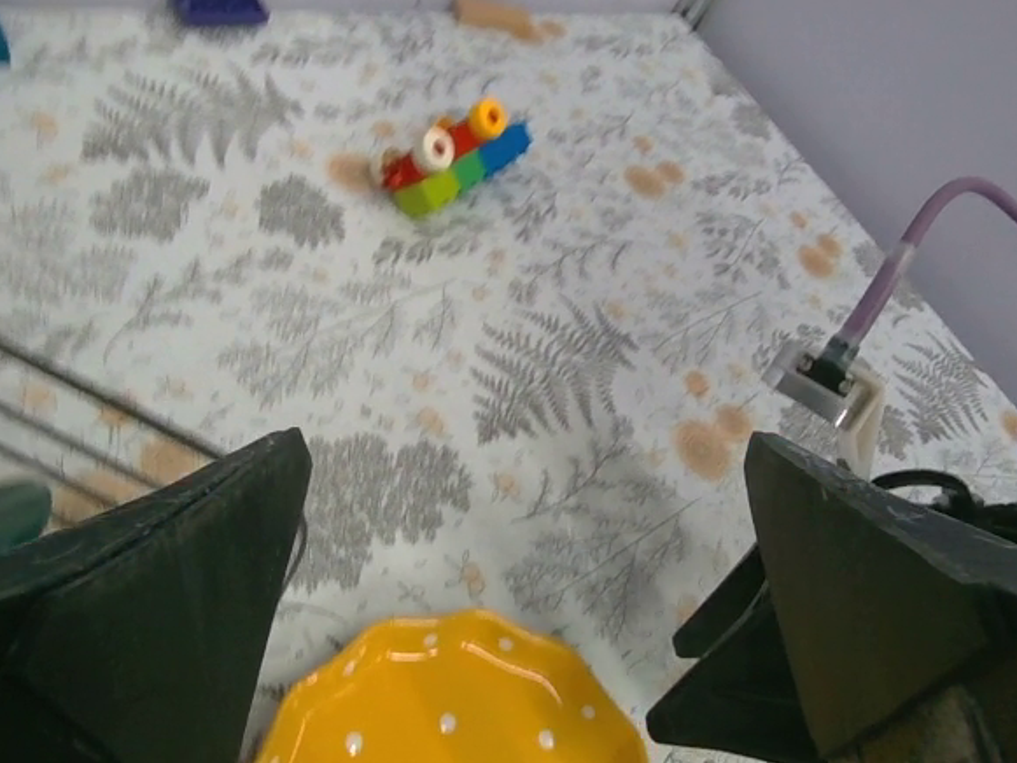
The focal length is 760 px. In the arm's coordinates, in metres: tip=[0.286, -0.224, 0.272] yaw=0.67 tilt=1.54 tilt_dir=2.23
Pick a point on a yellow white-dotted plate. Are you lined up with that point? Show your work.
Yellow white-dotted plate: at (454, 692)
Spot straight below the gripper: (317, 716)
Offset right in the image ≈ 0.062 m
Offset up in the image ≈ 0.017 m
Image right, in the arm's axes = (cos(yaw), sin(yaw)) = (cos(0.67), sin(0.67)) = (0.784, 0.621)
Image up, in the arm's axes = (-sin(yaw), cos(yaw)) = (-0.621, 0.784)
Move = offset right × image right + offset up × image up = 0.062 × (0.784, 0.621) + 0.017 × (-0.621, 0.784) = (0.038, 0.052) m
New position = tip + move = (0.286, -0.224) + (0.038, 0.052) = (0.324, -0.172) m
Length of the move = √(0.038² + 0.052²) = 0.064 m
Lined up (within 0.02 m)? 0.064 ≥ 0.02, so no
